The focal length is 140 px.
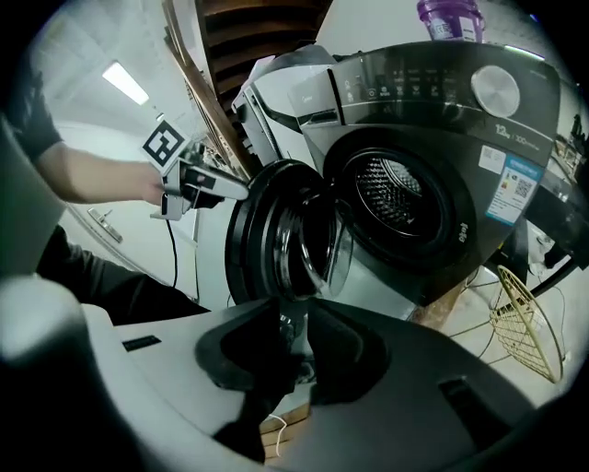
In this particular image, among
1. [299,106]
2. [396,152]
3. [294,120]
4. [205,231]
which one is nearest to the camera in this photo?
[396,152]

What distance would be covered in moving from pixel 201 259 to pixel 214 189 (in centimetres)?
161.3

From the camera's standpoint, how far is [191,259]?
139.7 cm

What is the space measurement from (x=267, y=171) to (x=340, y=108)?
0.734ft

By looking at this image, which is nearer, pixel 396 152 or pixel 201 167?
pixel 201 167

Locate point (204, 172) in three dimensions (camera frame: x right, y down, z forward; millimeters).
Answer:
(-139, -92, 184)

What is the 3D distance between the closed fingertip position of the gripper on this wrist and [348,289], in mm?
689

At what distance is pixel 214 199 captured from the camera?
266mm

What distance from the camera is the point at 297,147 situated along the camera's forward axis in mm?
680

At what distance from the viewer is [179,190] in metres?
0.18

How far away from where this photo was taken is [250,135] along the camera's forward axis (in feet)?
2.74

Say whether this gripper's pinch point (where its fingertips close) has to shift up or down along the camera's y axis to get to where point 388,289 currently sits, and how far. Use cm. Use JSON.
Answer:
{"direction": "down", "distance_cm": 22.9}

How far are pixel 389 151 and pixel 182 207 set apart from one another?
1.377ft

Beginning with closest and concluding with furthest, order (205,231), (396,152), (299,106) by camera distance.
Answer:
1. (396,152)
2. (299,106)
3. (205,231)

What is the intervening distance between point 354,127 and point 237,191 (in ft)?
0.94

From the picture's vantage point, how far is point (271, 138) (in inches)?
28.53

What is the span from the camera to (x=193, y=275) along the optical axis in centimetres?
124.7

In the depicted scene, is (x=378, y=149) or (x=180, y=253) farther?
(x=180, y=253)

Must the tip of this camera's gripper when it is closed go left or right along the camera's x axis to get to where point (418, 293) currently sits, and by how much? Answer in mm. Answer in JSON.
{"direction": "right", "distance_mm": 586}

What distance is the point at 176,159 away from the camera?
155 mm

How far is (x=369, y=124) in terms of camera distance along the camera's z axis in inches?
8.76

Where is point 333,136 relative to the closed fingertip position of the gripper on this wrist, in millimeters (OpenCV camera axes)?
(111, -310, 220)

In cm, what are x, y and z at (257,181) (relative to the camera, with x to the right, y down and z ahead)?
(-6.7, -9.0, 23.4)

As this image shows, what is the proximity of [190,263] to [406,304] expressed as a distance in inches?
74.47

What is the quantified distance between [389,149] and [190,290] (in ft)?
5.33

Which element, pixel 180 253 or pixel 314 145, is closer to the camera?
pixel 314 145

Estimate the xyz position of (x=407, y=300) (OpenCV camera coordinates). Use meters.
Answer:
(0.540, 0.331, 0.523)
